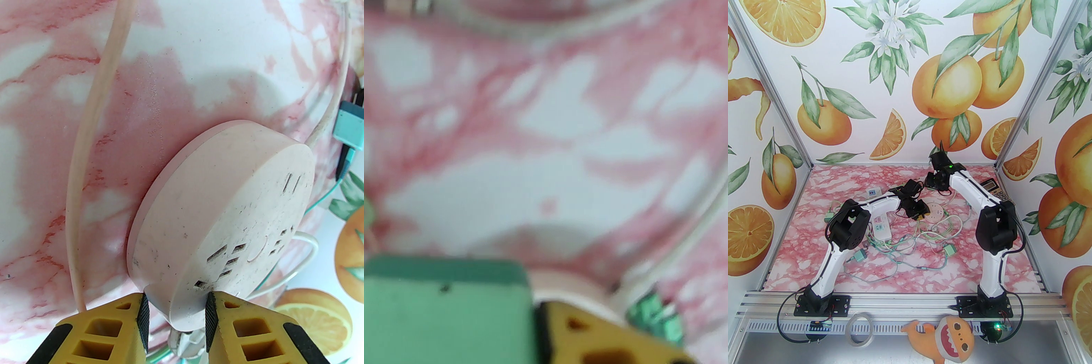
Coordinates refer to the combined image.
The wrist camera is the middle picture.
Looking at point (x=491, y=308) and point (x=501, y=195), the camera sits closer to point (x=491, y=308).
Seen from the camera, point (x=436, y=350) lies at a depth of 0.076 meters.
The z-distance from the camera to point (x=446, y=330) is 0.081 meters.
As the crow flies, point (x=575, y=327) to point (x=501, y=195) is 0.138 meters.
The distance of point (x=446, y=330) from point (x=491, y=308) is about 0.011 meters.
